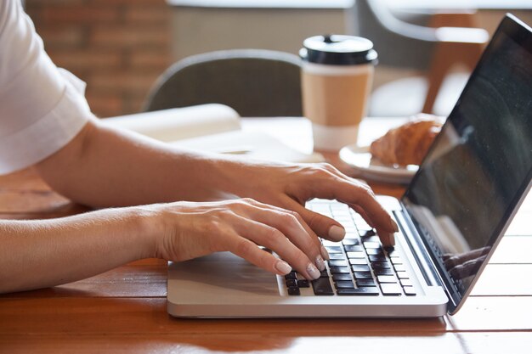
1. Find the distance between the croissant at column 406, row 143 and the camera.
Somewhere near 138.4 cm.
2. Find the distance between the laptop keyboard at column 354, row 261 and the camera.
Somewhere near 109.8 cm.
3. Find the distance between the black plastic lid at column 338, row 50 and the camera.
Somewhere near 145.6 cm.
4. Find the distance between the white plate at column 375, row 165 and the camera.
Somewhere near 139.2 cm.
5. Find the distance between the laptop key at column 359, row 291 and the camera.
Somewhere near 104.6 cm.
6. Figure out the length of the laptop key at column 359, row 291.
Around 3.7 cm, longest side.
